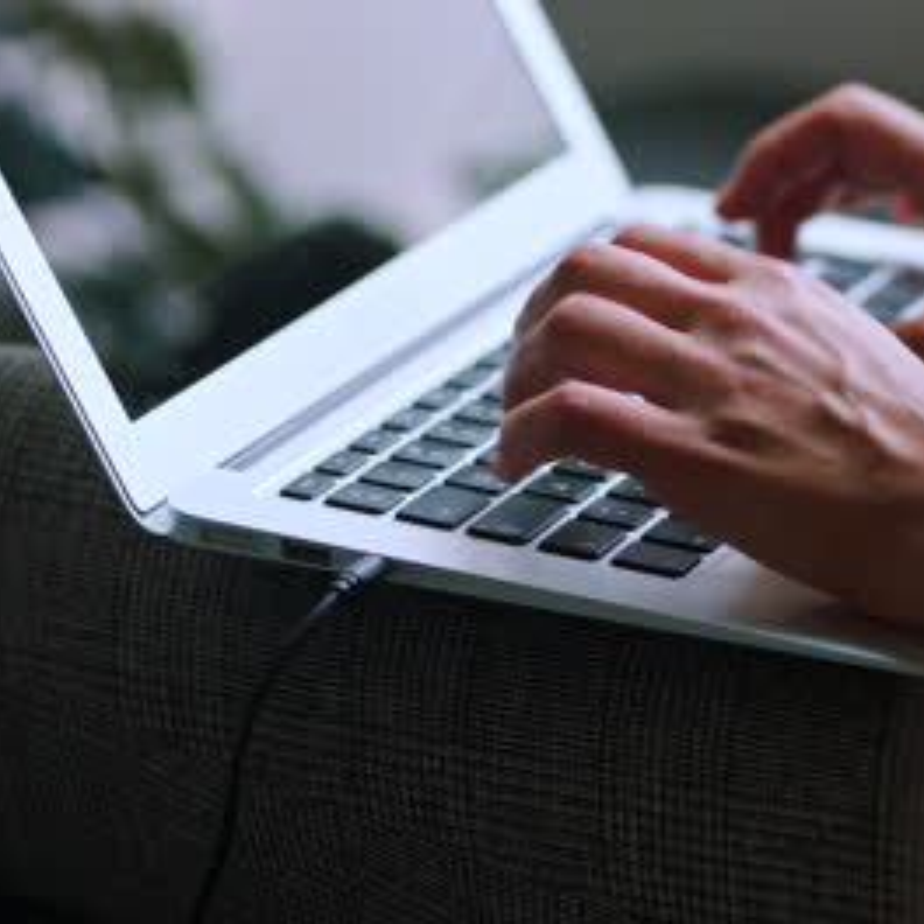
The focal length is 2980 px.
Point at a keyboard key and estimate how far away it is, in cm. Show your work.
Pixel: (519, 519)
Endpoints: (470, 533), (565, 509)
Size in the image = √((565 - 470)² + (533 - 509)²) = 98 px
Physical size ≈ 2.6 cm
Distance from the camera = focal length × physical size / size in the image = 2980 × 2.6 / 98 = 79.1 cm
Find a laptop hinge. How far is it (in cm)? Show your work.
Pixel: (386, 365)
Endpoints: (222, 467), (614, 222)
Size in the image = √((614 - 222)² + (467 - 222)²) = 462 px
Physical size ≈ 13.4 cm
Distance from the camera = focal length × physical size / size in the image = 2980 × 13.4 / 462 = 86.4 cm
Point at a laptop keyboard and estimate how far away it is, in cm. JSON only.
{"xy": [554, 495], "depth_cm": 81.1}
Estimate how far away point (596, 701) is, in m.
0.74
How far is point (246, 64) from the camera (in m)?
0.91
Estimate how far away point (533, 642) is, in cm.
75.7
